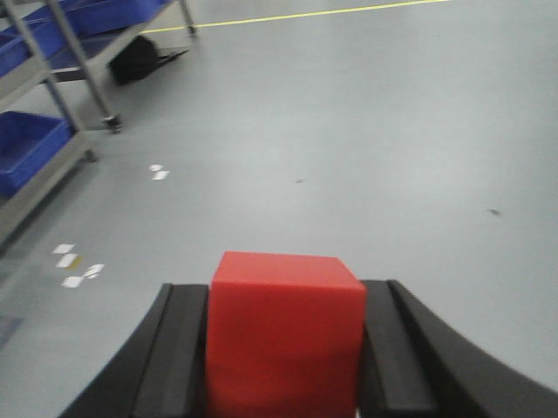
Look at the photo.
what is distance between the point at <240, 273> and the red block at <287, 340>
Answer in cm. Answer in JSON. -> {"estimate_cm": 2}
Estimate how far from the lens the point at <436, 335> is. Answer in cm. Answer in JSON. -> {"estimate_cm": 9}
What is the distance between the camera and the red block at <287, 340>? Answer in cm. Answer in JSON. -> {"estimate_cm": 10}
